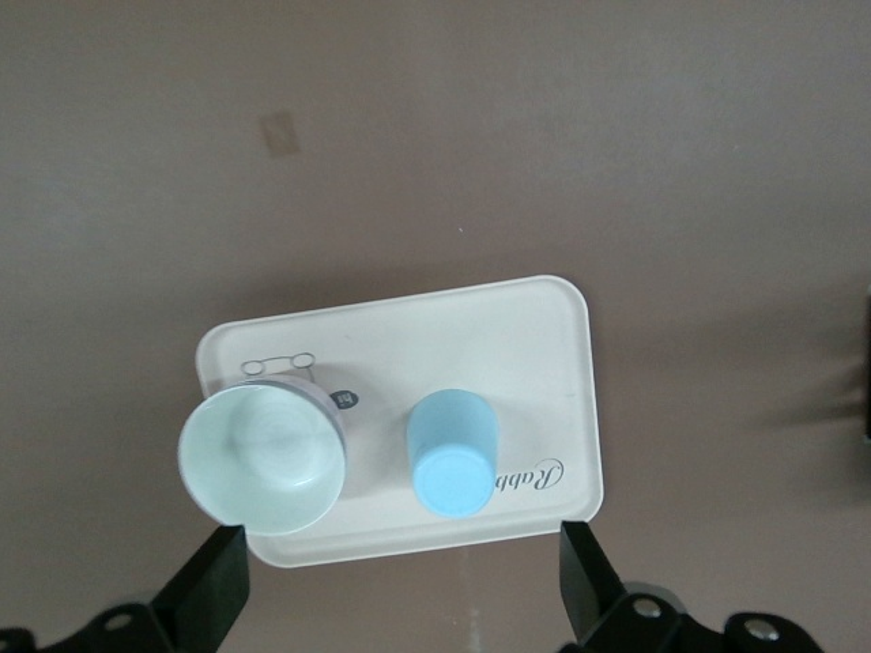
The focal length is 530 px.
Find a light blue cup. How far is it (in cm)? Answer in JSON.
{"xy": [452, 438], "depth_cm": 35.5}
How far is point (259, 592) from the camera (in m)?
0.474
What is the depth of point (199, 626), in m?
0.120
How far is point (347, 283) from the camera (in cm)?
40.5
